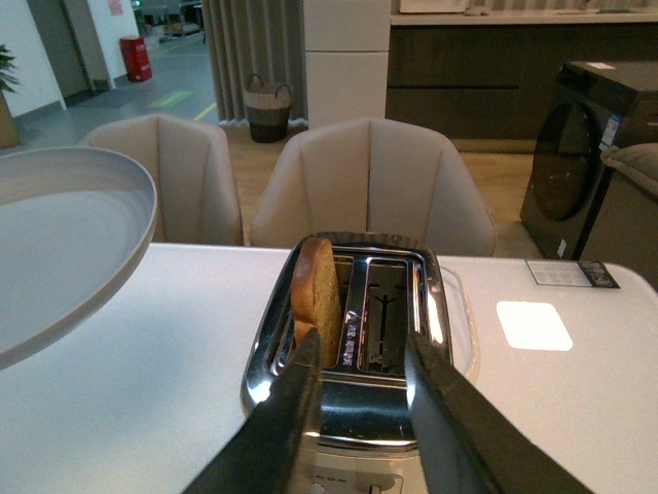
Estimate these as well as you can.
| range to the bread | 324 mm |
